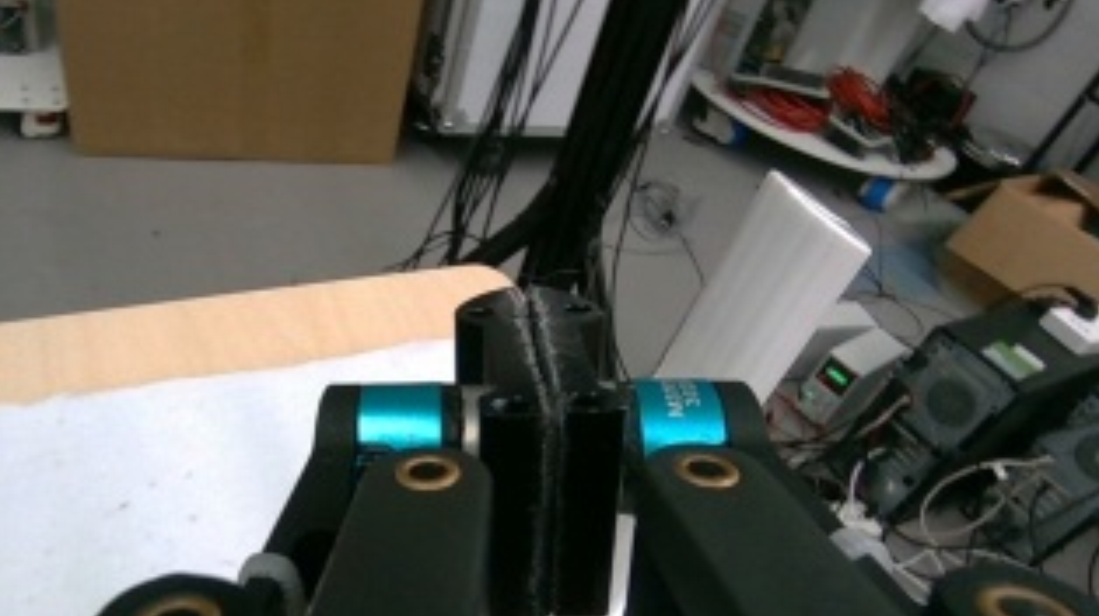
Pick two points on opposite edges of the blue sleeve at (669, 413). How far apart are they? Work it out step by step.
Actual span ≈ 1.0 cm
Endpoints: (639, 417), (723, 407)
Apparent span = √((723 − 639)² + (417 − 407)²) = 85 px
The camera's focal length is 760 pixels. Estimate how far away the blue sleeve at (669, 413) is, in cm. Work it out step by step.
Distance = focal length × actual span / apparent span = 760 × 1.0 / 85 = 8.9 cm
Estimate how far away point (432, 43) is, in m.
1.859
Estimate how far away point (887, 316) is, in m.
1.917
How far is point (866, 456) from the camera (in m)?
1.381
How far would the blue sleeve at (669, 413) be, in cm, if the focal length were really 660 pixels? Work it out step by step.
Distance = focal length × actual span / apparent span = 660 × 1.0 / 85 = 7.8 cm
